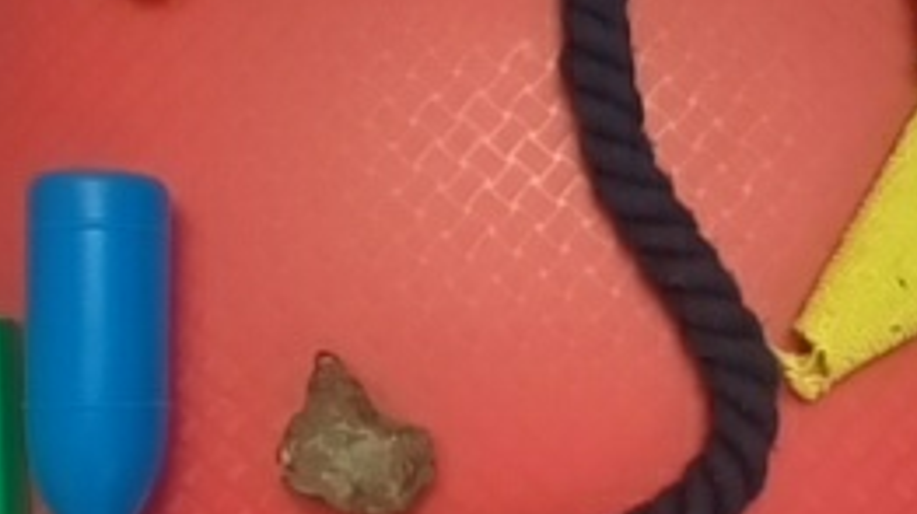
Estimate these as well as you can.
Q1. Which is horizontally closer to the image's left edge, the blue bottle at x=92, y=393 or the brown rock at x=351, y=445? Answer in JSON.
A1. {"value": "the blue bottle"}

Q2. As the camera sees it, on which side, right or left, is the brown rock at x=351, y=445 free to be touched without a sideways swipe also catching the blue bottle at x=92, y=393? Answer in JSON.
A2. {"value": "right"}

